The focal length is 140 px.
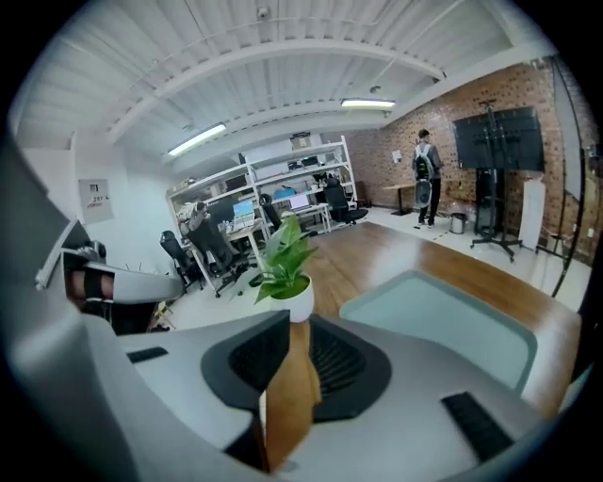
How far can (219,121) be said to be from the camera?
2198 mm

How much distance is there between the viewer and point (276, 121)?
274.3 centimetres

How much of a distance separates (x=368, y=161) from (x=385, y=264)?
17.613ft

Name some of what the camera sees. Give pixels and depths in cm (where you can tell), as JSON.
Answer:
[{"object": "tray", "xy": [444, 319]}, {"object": "white pot", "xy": [300, 299], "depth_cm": 27.7}, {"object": "stand", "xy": [494, 141]}]

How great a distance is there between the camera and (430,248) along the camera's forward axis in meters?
0.399

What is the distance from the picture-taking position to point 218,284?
223.1cm

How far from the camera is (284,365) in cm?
20.6

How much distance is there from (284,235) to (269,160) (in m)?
2.947

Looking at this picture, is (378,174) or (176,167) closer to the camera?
(176,167)

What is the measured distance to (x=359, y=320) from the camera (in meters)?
0.256

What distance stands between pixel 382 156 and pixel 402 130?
1127 mm

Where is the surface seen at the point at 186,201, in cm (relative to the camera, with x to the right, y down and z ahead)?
(-281.8, -91.4, 287.5)

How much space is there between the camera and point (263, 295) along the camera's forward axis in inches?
10.44

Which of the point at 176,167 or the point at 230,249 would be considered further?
the point at 176,167

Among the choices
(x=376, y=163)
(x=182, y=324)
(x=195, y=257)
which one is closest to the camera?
(x=182, y=324)

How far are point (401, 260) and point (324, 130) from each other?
12.971 ft

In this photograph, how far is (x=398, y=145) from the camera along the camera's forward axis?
298.9 cm

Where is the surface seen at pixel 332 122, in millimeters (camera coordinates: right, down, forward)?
(758, -2856, 2880)
